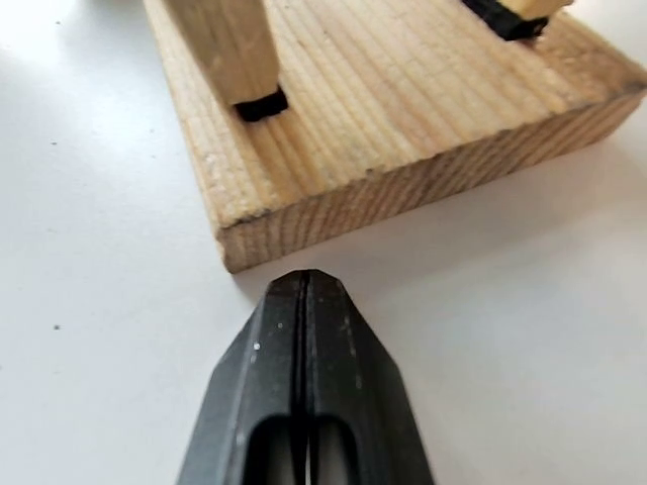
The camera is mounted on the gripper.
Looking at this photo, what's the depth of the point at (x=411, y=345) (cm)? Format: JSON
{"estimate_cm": 9.1}
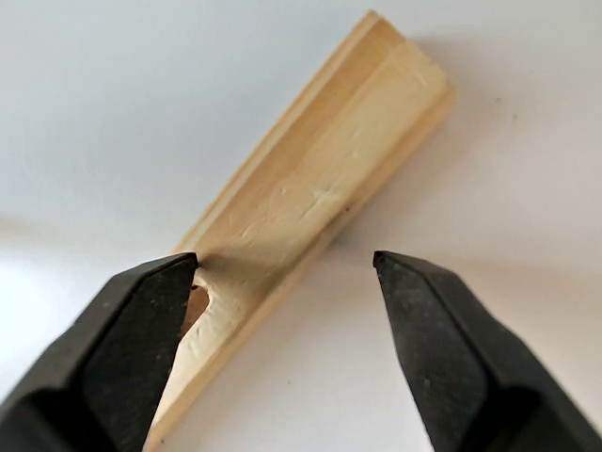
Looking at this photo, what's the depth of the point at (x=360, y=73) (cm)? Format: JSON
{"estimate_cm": 9.6}
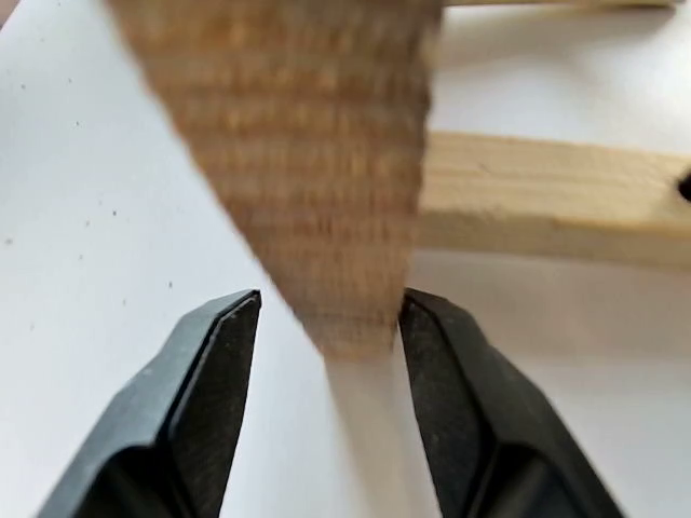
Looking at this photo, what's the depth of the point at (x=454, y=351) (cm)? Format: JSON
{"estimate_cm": 6.4}
